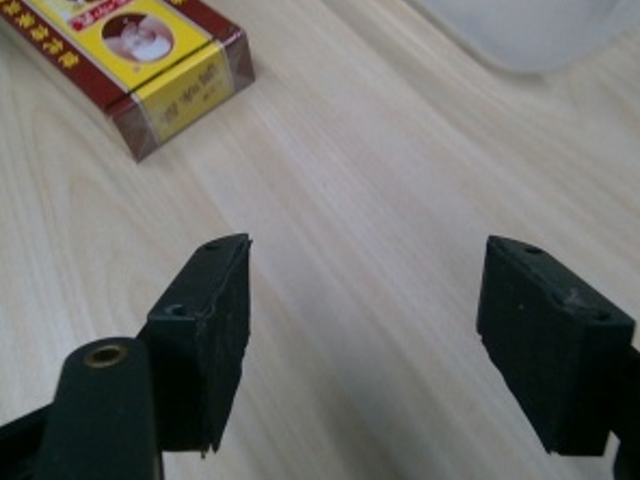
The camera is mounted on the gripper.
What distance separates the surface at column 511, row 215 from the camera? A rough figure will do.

From the lens, the surface at column 511, row 215 is about 0.16 m away.

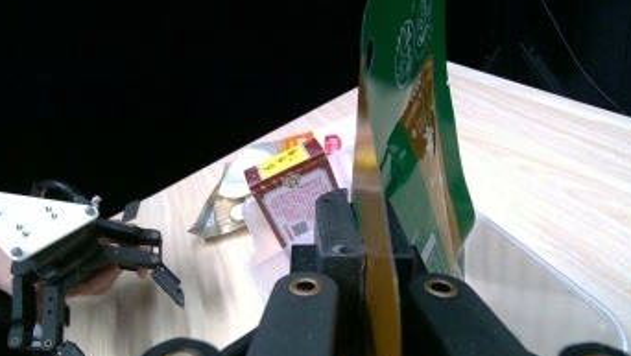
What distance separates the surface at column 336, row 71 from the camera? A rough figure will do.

From the lens, the surface at column 336, row 71 is about 1.22 m away.

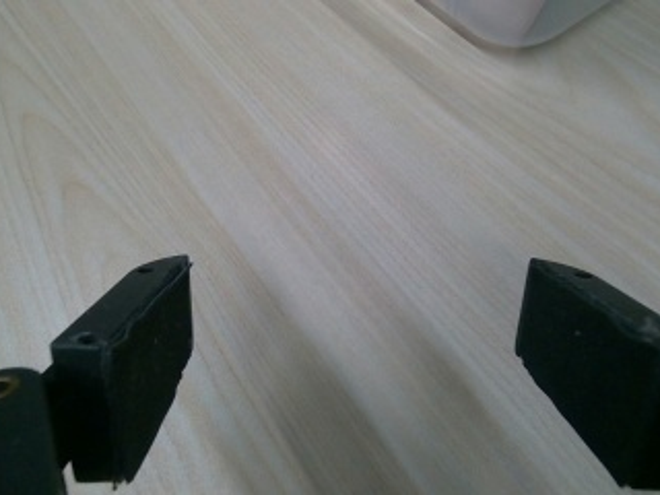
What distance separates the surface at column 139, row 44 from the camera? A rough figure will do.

From the lens, the surface at column 139, row 44 is about 0.19 m away.

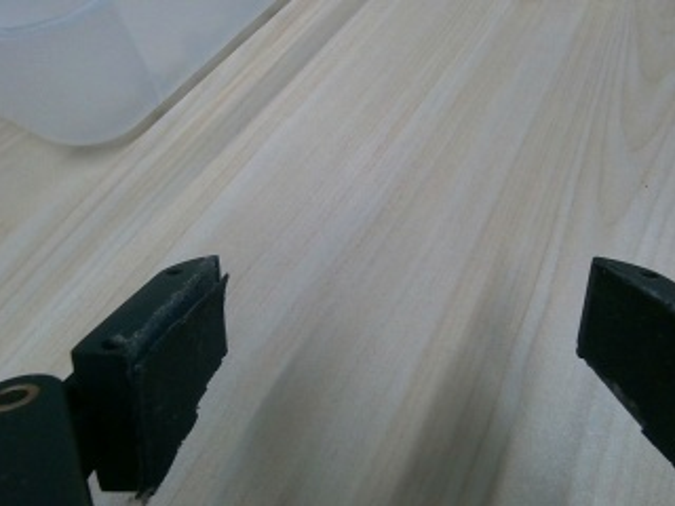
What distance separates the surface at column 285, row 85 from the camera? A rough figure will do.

From the lens, the surface at column 285, row 85 is about 0.18 m away.

